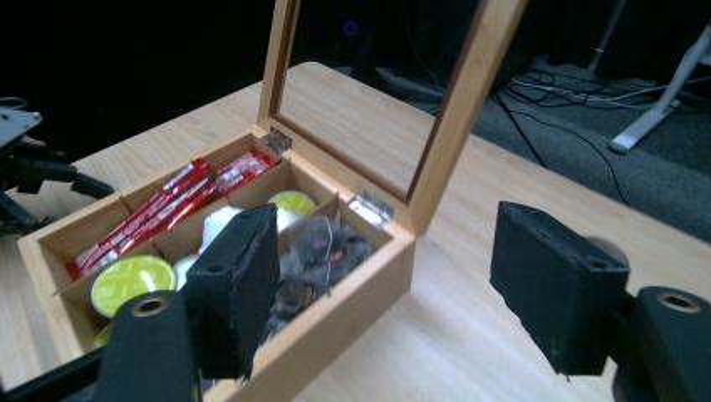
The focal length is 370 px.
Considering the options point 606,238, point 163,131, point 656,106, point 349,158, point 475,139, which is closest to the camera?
point 349,158

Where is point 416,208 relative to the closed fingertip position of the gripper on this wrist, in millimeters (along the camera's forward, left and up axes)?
(166, -38, 1)

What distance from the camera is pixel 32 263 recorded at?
278 millimetres

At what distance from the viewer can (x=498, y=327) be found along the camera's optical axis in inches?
11.93

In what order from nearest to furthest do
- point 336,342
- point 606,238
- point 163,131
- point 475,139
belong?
point 336,342
point 606,238
point 475,139
point 163,131

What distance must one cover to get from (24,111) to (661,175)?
1.77m

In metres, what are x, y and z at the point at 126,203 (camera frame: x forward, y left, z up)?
(0.332, 0.209, -0.003)

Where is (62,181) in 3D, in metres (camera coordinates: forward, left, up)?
(0.399, 0.322, 0.021)

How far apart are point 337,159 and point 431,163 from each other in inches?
3.74

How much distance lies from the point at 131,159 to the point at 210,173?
0.22 metres

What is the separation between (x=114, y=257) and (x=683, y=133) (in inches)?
79.21

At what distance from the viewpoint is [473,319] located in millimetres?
309

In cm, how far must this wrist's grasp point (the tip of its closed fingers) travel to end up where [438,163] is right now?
16.0

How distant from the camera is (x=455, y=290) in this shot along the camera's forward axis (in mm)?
329

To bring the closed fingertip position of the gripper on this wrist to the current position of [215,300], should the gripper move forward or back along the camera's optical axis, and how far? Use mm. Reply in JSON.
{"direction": "back", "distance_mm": 46}

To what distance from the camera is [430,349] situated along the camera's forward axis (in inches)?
11.54

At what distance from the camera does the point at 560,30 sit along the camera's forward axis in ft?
6.14

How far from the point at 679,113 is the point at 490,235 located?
1855mm

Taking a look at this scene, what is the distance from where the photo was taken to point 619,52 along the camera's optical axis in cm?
172.0

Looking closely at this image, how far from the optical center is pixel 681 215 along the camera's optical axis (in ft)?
3.96

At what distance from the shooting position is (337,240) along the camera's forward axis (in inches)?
11.50

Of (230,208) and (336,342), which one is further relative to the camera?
(230,208)

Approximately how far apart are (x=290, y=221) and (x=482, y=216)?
206 mm

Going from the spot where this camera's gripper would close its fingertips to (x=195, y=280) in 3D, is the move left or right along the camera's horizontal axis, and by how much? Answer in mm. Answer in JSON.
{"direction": "left", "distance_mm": 38}

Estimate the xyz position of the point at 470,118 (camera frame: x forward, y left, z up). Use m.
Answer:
(0.238, -0.075, 0.054)

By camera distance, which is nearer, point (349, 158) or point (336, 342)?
point (336, 342)

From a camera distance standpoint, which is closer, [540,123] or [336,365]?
[336,365]
